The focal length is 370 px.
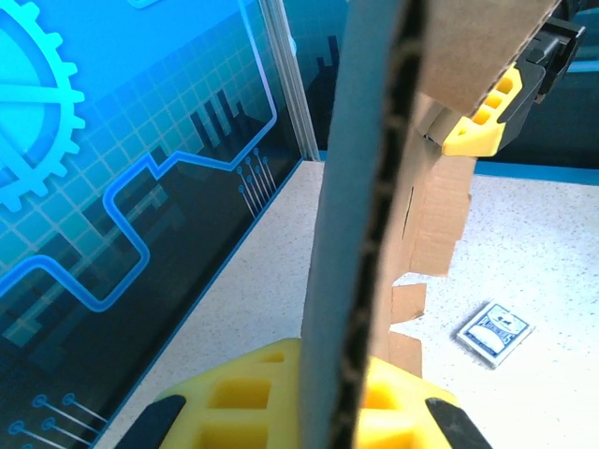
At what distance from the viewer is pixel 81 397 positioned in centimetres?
56.4

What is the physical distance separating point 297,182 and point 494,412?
0.646m

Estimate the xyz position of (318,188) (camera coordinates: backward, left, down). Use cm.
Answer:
(-90.9, -4.8, -8.8)

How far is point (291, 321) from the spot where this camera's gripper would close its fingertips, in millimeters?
576

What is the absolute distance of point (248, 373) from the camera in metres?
0.071

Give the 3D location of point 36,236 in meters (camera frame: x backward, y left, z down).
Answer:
(-0.480, 0.349, 0.016)

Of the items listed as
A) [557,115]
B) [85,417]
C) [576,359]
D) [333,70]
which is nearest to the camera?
[576,359]

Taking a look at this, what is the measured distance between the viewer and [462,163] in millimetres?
303

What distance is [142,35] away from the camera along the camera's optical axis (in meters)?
0.568

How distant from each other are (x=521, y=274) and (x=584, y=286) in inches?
3.37

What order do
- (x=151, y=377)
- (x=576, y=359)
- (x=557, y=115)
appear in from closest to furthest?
(x=576, y=359), (x=151, y=377), (x=557, y=115)

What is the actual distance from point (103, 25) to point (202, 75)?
197 mm

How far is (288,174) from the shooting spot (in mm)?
991

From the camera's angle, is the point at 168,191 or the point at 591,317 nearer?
the point at 591,317

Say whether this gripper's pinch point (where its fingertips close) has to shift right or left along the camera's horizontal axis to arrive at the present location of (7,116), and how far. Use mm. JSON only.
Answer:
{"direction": "left", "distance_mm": 353}

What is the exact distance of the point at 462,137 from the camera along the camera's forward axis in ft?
0.775

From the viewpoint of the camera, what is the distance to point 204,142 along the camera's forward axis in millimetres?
718

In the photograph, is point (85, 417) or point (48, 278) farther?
point (85, 417)

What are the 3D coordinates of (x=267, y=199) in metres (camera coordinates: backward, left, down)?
(-0.933, 0.082, -0.062)

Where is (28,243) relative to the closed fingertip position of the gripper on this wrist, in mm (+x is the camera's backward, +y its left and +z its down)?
(-379, 356, -8)

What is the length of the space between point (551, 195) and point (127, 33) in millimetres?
808

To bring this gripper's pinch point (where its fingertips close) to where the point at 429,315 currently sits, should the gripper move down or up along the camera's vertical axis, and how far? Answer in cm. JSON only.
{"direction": "down", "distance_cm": 11.6}

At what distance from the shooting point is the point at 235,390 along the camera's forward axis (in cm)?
7.1

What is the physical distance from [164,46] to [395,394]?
677mm

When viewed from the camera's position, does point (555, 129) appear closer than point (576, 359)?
No

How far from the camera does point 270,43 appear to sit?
843 mm

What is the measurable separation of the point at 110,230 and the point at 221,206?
0.255 meters
